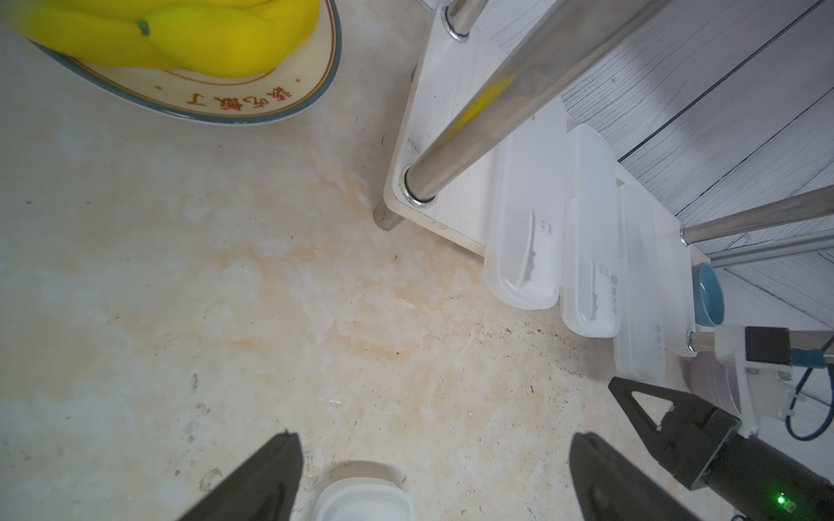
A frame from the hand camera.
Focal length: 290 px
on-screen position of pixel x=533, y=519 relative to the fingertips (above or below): below
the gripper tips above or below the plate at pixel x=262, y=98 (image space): below
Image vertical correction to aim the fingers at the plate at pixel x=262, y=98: up
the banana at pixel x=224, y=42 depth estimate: 7 inches
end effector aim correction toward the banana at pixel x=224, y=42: left by 5 inches / up by 5 inches
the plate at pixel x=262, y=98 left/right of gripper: left
